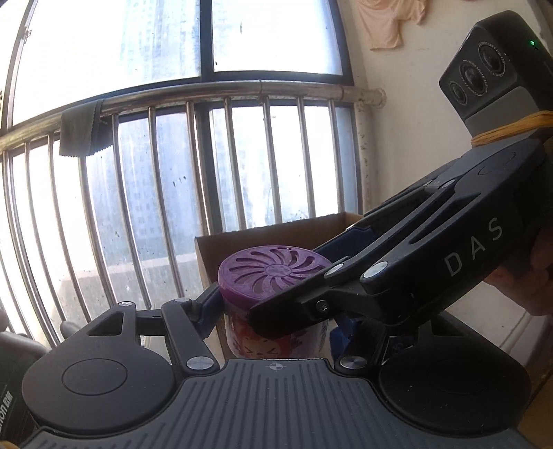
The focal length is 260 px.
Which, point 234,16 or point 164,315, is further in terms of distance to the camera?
point 234,16

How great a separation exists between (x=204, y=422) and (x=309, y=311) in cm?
5.4

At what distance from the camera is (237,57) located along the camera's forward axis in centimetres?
73.3

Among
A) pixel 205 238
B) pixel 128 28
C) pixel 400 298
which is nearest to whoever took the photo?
pixel 400 298

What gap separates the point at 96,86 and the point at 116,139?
0.870ft

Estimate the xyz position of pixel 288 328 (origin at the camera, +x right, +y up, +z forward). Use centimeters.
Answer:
(0.3, -4.0, 9.2)

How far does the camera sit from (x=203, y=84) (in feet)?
2.103

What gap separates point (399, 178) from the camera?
2.755ft

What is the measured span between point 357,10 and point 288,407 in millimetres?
1165

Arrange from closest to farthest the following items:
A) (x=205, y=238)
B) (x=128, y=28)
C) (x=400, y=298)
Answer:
(x=400, y=298) → (x=205, y=238) → (x=128, y=28)

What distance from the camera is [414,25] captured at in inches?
21.97

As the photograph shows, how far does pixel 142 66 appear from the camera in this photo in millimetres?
647

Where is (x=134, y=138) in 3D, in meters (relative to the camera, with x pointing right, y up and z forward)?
(-0.422, 0.247, 0.639)

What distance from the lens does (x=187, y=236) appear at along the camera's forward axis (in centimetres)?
74.6

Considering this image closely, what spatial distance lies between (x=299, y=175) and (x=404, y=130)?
40.1 cm

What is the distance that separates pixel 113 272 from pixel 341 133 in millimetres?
894

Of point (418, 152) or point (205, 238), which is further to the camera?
point (418, 152)

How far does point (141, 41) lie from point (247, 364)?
0.981 meters

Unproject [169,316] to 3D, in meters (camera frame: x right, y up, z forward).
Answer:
(-0.039, -0.033, 0.082)

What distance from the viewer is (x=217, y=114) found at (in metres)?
0.719

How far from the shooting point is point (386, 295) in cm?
6.6

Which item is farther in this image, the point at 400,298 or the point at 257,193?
the point at 257,193

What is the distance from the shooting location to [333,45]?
82.2 centimetres
